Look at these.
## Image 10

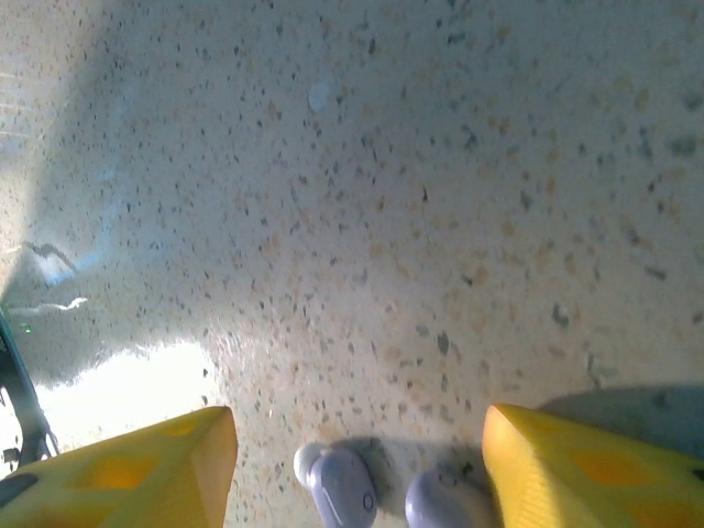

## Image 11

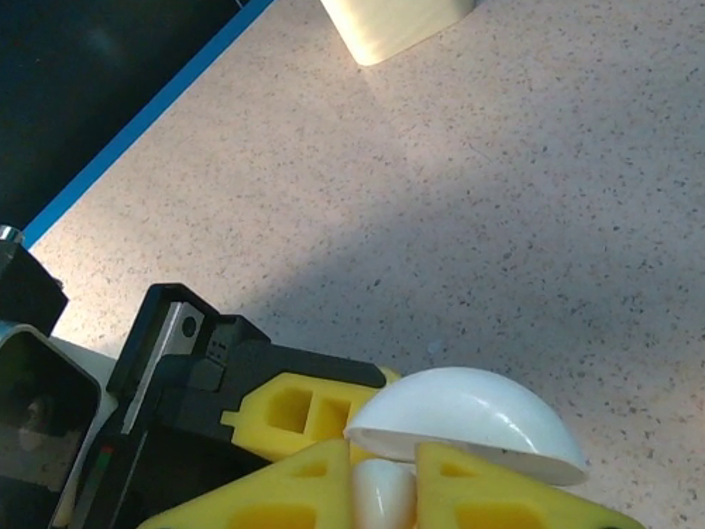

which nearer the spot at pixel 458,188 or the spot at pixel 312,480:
the spot at pixel 312,480
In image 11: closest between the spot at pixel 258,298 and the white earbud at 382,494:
the white earbud at 382,494
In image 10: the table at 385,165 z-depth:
10.5 cm
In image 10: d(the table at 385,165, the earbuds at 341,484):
8.1 cm
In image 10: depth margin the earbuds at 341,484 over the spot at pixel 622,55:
3.6 cm
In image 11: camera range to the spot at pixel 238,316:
17.4 cm
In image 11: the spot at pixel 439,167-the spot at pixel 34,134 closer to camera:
the spot at pixel 439,167
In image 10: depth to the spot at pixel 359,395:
11.7 cm
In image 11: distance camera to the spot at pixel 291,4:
63.1 cm
